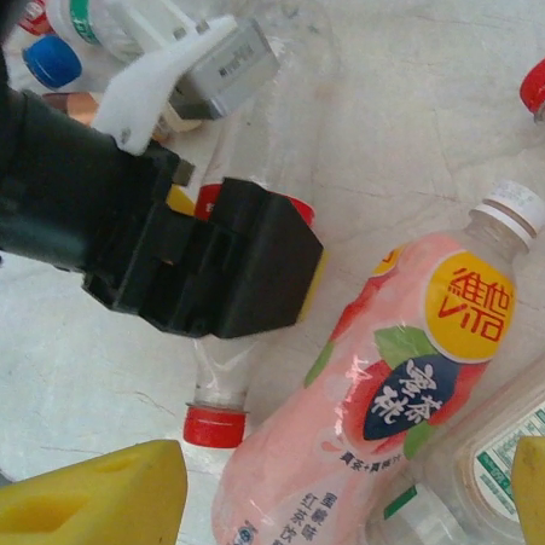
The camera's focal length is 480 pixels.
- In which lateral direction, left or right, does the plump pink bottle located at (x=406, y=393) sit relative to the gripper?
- Right
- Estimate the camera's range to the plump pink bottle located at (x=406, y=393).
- Approximately 19 centimetres
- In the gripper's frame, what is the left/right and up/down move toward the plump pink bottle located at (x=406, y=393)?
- Right: 3 centimetres and down: 5 centimetres
